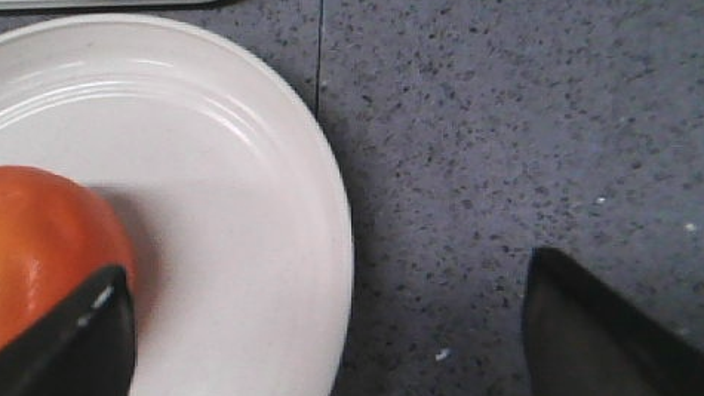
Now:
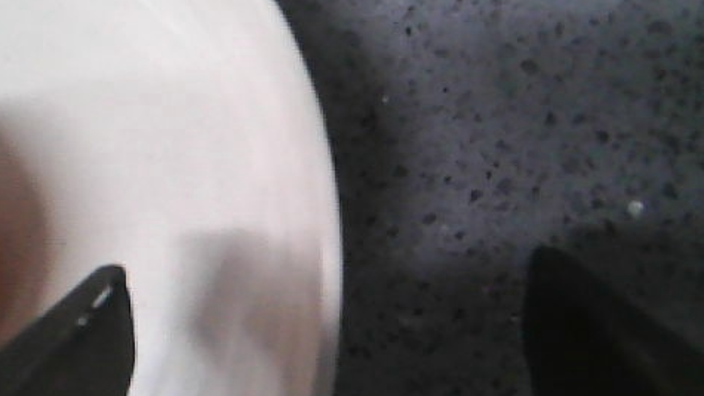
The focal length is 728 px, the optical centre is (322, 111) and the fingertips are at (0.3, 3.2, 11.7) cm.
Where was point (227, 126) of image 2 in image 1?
[283, 217]
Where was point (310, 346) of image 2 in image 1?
[324, 353]
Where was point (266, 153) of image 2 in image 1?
[307, 233]
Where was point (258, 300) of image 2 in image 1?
[291, 323]
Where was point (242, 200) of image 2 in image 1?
[287, 263]
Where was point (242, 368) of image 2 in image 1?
[277, 366]
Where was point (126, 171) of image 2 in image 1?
[216, 237]
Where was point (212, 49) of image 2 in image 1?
[281, 169]
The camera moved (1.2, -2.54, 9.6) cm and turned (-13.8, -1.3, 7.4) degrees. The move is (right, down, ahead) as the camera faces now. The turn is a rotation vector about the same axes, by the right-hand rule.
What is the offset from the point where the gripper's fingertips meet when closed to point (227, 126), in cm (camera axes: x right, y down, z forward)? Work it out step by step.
Match in image 1: (283, 217)
Lens distortion: small
Corrected for the turn = (283, 217) rotated by (13.8, 1.3, -7.4) degrees = (302, 44)
Disparity in y = 44 - 126 = -82 px
Pixels from centre = 44 - 111 = -67 px
Depth = (focal length × move down - pixels from centre × move ahead) / disparity = (728 × (-2.54) - (-67) × 9.6) / (-82) = (-1849.12 - (-643.2)) / (-82) = -1205.92 / (-82) = 14.7 cm
Right of the camera = (x - centre x) × depth / focal length = (227 - 322) × 14.7 / 728 = -1.9 cm
Down from the camera = (y - centre y) × depth / focal length = (126 - 111) × 14.7 / 728 = 0.3 cm
From the fingertips = (right, down, depth) - fingertips = (-1.9, 0.3, 14.7) - (0.3, 3.2, 11.7) = (-2.2, -2.9, 3.0) cm
Between the fingers? no
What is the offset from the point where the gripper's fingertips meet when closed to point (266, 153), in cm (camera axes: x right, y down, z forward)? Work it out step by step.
Match in image 1: (307, 233)
Lens distortion: small
Corrected for the turn = (307, 233) rotated by (13.8, 1.3, -7.4) degrees = (328, 57)
Disparity in y = 57 - 153 = -96 px
Pixels from centre = 57 - 111 = -54 px
Depth = (focal length × move down - pixels from centre × move ahead) / disparity = (728 × (-2.54) - (-54) × 9.6) / (-96) = (-1849.12 - (-518.4)) / (-96) = -1330.72 / (-96) = 13.9 cm
Right of the camera = (x - centre x) × depth / focal length = (266 - 322) × 13.9 / 728 = -1.1 cm
Down from the camera = (y - centre y) × depth / focal length = (153 - 111) × 13.9 / 728 = 0.8 cm
From the fingertips = (right, down, depth) - fingertips = (-1.1, 0.8, 13.9) - (0.3, 3.2, 11.7) = (-1.4, -2.4, 2.2) cm
Between the fingers? no
